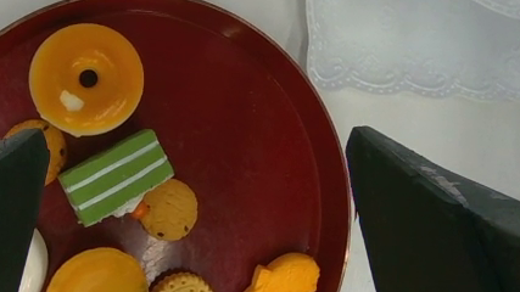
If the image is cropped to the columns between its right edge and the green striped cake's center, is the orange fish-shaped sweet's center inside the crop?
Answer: Yes
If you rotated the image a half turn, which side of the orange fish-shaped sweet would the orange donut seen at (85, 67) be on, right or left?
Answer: Right
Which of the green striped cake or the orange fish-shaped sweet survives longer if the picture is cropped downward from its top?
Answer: The orange fish-shaped sweet
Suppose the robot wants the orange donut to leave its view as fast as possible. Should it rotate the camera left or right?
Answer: Right
